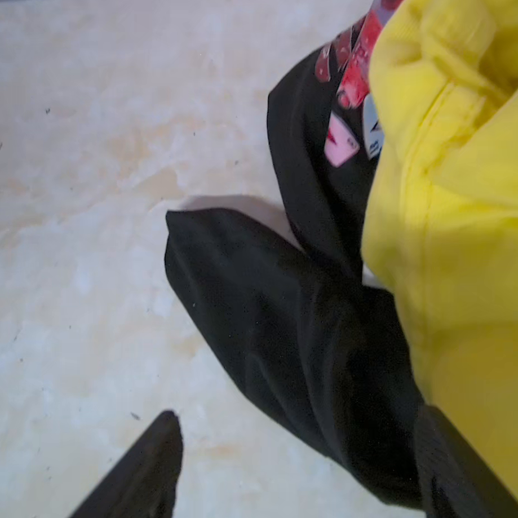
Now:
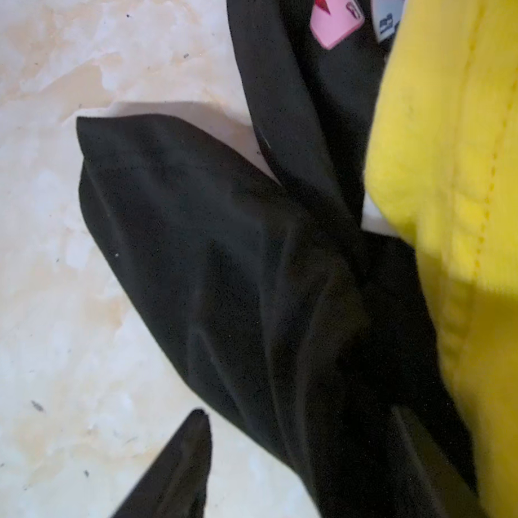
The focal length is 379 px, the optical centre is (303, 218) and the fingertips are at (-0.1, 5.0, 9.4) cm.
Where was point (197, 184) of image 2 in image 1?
[251, 255]
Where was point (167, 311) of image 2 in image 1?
[229, 344]
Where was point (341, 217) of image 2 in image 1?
[348, 277]
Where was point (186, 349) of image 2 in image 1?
[244, 370]
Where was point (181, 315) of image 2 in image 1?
[240, 346]
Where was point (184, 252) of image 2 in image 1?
[241, 303]
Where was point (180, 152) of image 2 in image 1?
[239, 234]
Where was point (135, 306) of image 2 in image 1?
[206, 341]
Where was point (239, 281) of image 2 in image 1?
[282, 322]
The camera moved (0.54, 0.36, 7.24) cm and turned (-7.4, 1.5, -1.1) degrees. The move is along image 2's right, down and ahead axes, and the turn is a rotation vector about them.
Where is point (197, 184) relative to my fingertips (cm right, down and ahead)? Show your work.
In image 1: (251, 255)
Lens distortion: small
Without the rotation = (251, 255) rotated by (7.4, -1.5, 1.1) degrees = (241, 205)
Shift in x = 241 − 197 = 44 px
Pixels from centre = 241 − 303 = -62 px
Depth = (focal length × move right − pixels from centre × move ahead) ÷ shift = (379 × 0.54 − (-62) × 7.24) ÷ 44 = (204.66 − (-448.88)) ÷ 44 = 653.54 ÷ 44 = 14.9 cm
Right of the camera = (x − centre x) × depth ÷ focal length = (197 − 303) × 14.9 ÷ 379 = -4.2 cm
Down from the camera = (y − centre y) × depth ÷ focal length = (184 − 218) × 14.9 ÷ 379 = -1.3 cm
Offset = (right, down, depth) − fingertips = (-4.2, -1.3, 14.9) − (-0.1, 5.0, 9.4) = (-4.1, -6.3, 5.5) cm
If I closed now, would that point be between the fingertips? no
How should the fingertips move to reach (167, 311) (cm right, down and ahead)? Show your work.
In image 1: (229, 344)
Lens distortion: small
Without the rotation = (229, 344) rotated by (7.4, -1.5, 1.1) degrees = (219, 291)
Shift in x = 219 − 167 = 52 px
Pixels from centre = 219 − 303 = -84 px
Depth = (focal length × move right − pixels from centre × move ahead) ÷ shift = (379 × 0.54 − (-84) × 7.24) ÷ 52 = (204.66 − (-608.16)) ÷ 52 = 812.82 ÷ 52 = 15.6 cm
Right of the camera ≈ -5.6 cm
Down from the camera ≈ 3.6 cm
Offset = (right, down, depth) − fingertips = (-5.6, 3.6, 15.6) − (-0.1, 5.0, 9.4) = (-5.5, -1.4, 6.2) cm
If I closed now, would that point be between the fingertips? no
